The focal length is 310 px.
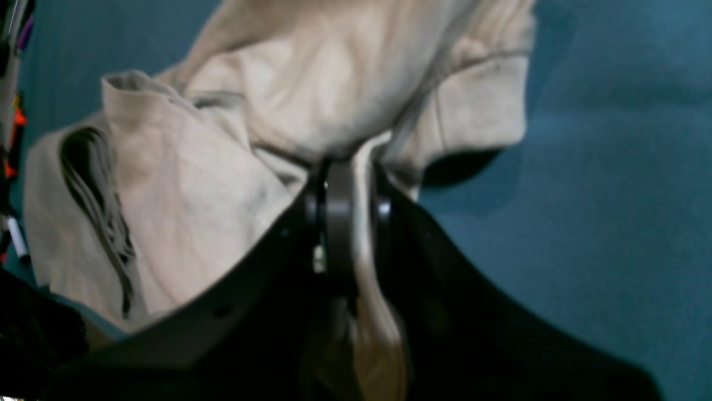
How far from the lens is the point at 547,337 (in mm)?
50

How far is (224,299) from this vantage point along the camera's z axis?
0.059m

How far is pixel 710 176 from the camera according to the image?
3.44 inches

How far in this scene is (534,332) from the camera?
5.1 cm

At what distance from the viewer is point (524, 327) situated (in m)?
0.052

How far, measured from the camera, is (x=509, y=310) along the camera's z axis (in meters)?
0.056

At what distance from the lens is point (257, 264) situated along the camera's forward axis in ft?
0.230

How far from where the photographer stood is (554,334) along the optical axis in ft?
0.165
